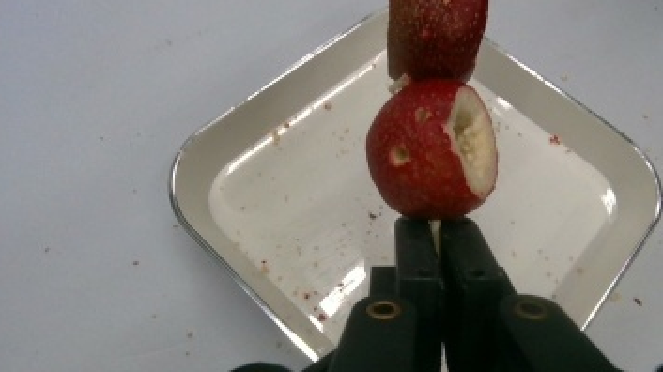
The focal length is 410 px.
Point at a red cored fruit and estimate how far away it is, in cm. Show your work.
Location: (431, 143)
Edge pixels: (431, 79), (431, 218)
Span in pixels = 218 − 79 = 139 px
Physical span ≈ 2.9 cm
Depth = focal length × physical span / span in pixels = 410 × 2.9 / 139 = 8.6 cm
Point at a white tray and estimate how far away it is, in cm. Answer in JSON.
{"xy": [278, 207], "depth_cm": 16.0}
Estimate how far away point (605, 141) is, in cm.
17.5
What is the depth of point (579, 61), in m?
0.22
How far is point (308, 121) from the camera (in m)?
0.18
